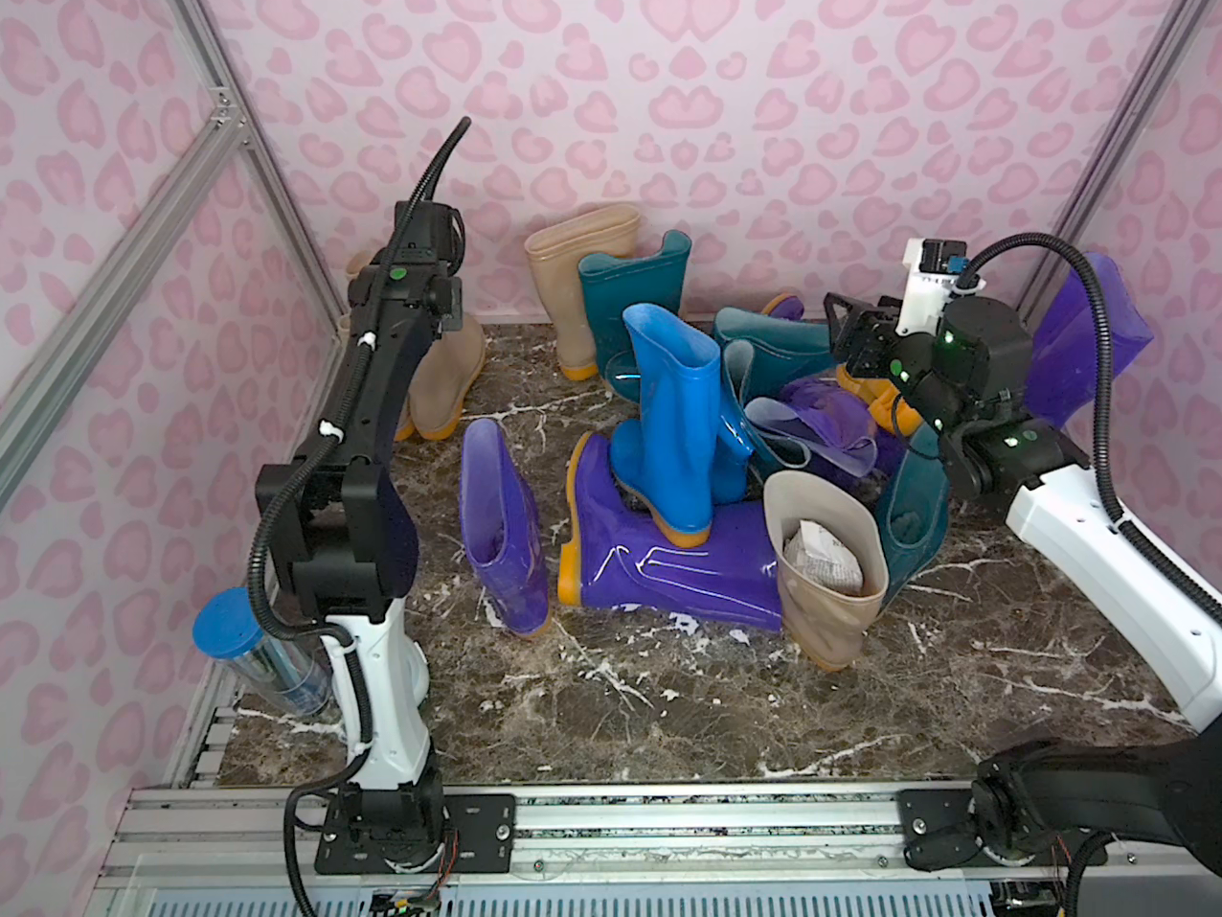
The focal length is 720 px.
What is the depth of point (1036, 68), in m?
0.942
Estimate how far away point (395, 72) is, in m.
0.945
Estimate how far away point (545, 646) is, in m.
0.880
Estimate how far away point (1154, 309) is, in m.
0.968
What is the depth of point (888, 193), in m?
1.088
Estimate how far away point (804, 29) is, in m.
0.907
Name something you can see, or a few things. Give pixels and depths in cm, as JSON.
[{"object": "beige boot with paper stuffing", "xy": [828, 534], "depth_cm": 74.8}, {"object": "purple boot lying centre", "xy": [613, 557], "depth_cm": 87.7}, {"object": "blue boot upright", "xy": [682, 455], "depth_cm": 81.0}, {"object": "teal boot standing at back", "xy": [612, 284], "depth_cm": 94.2}]
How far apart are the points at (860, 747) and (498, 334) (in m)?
0.808
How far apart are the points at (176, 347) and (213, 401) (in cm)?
9.4
